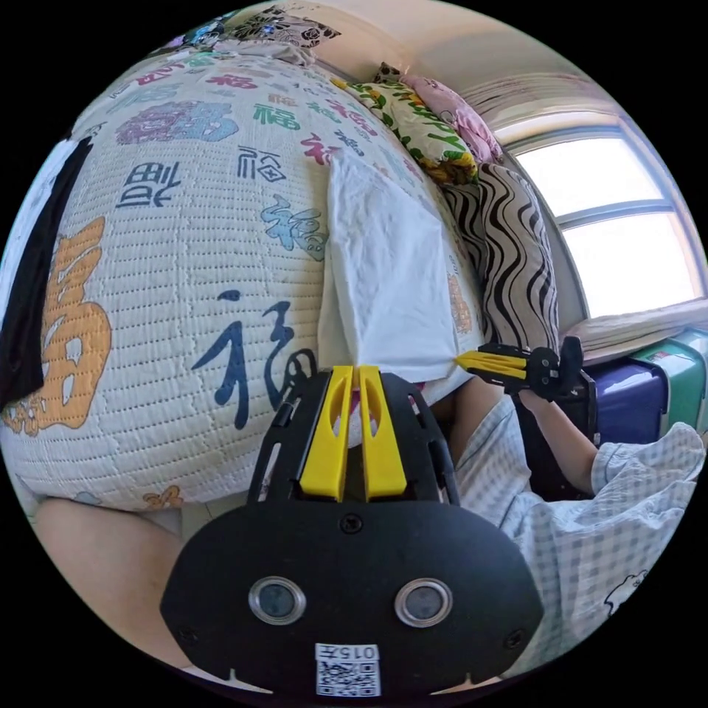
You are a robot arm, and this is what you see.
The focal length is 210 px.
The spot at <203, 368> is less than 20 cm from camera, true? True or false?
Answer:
true
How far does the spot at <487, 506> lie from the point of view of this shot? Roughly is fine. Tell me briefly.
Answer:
Depth: 22 cm.
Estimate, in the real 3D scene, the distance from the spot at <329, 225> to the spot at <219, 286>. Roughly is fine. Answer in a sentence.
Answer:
The distance is about 14 cm.
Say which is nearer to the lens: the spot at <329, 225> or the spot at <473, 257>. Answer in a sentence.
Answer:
I'd say the spot at <329, 225>.
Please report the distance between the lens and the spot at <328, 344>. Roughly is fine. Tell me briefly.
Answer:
Looks like 18 cm.
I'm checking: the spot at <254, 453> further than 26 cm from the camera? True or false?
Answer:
false
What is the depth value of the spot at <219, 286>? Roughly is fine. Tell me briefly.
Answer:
Roughly 13 cm.
